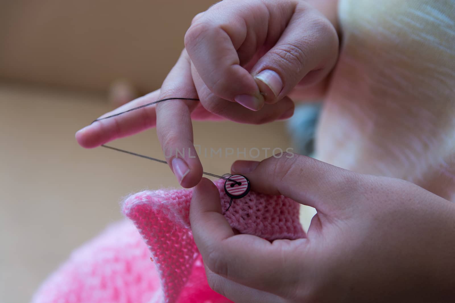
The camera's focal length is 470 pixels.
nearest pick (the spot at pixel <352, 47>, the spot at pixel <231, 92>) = spot at pixel <231, 92>
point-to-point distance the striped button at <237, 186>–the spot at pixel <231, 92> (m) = 0.049
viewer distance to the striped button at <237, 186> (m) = 0.223
